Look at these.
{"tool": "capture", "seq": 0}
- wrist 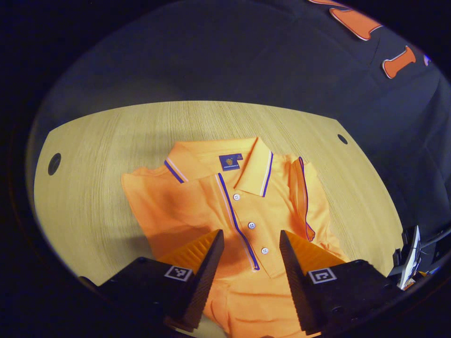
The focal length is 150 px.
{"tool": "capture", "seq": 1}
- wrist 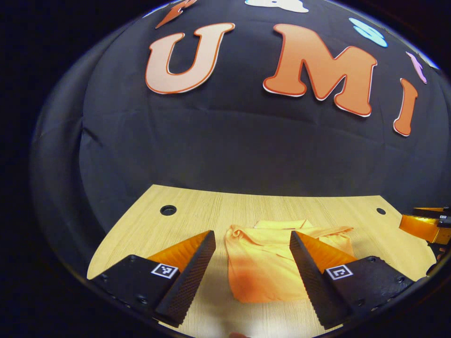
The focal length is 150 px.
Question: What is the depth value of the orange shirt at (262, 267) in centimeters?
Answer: 24.3 cm

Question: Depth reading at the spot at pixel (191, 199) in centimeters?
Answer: 50.6 cm

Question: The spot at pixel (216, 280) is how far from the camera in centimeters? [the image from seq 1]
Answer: 22.6 cm

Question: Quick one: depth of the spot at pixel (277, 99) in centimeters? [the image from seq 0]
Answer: 36.5 cm

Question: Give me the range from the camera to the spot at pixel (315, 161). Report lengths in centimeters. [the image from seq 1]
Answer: 41.8 cm

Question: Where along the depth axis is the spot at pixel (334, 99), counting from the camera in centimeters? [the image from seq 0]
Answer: 36.1 cm

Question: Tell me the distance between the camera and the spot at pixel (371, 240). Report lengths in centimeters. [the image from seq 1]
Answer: 23.6 cm

